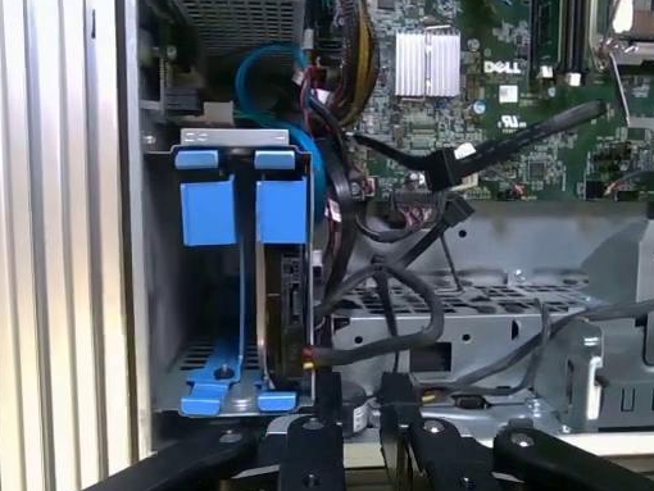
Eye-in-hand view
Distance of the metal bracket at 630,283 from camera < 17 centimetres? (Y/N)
N.
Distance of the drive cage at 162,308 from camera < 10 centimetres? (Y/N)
N.
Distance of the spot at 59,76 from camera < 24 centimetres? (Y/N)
N.
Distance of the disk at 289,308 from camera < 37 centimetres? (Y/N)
Y.
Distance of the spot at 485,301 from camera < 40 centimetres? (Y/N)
Y.
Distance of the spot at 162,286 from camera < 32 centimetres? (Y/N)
Y.
